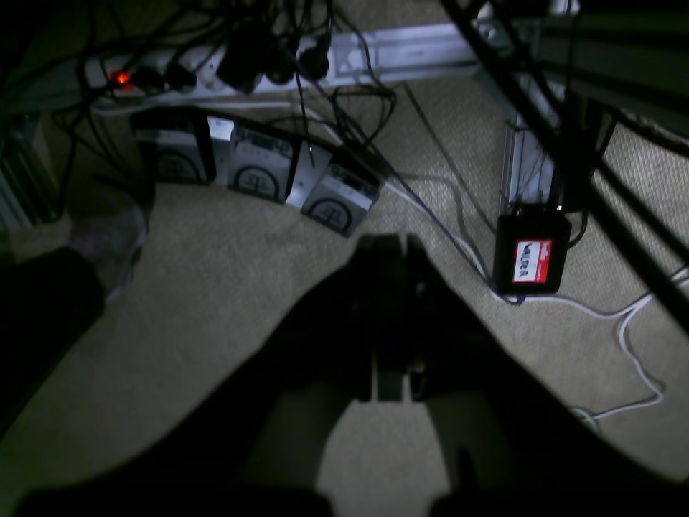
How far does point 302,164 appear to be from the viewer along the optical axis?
23.45 inches

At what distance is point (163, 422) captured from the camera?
0.98m

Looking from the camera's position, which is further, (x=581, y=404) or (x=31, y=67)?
(x=581, y=404)

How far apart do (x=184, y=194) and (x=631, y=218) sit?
77.1 centimetres

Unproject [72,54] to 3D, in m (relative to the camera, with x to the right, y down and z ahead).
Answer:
(-0.344, -0.260, 0.532)

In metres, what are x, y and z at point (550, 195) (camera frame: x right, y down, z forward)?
(0.301, -0.092, 0.541)

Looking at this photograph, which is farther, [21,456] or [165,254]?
[21,456]

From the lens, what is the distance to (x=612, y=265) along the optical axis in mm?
684

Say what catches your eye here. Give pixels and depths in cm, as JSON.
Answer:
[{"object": "power strip", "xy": [219, 68], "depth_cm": 45.6}, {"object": "red name sticker", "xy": [531, 259], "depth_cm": 56.5}]

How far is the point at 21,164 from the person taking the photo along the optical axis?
62.4 centimetres

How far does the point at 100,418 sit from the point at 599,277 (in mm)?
1171

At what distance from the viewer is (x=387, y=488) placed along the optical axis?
1.03 m

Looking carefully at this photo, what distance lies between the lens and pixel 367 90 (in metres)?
0.56

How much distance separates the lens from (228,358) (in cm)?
84.2

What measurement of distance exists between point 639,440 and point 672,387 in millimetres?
191

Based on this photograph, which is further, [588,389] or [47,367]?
[588,389]

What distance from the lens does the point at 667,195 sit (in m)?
0.62

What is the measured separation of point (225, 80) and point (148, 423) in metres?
0.87
